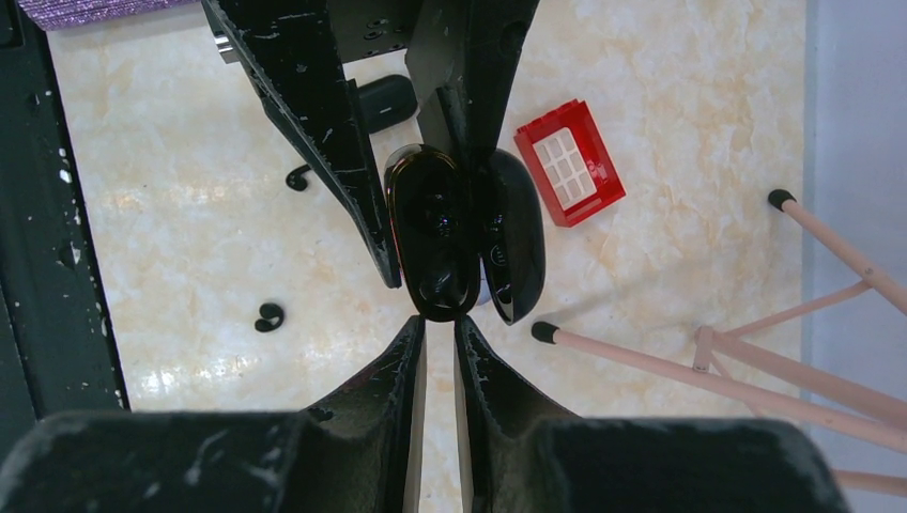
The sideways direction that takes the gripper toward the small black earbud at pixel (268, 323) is left.
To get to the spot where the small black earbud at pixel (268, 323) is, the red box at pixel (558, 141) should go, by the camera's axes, 26.4 cm to the left, 17.0 cm down and 3.7 cm back.
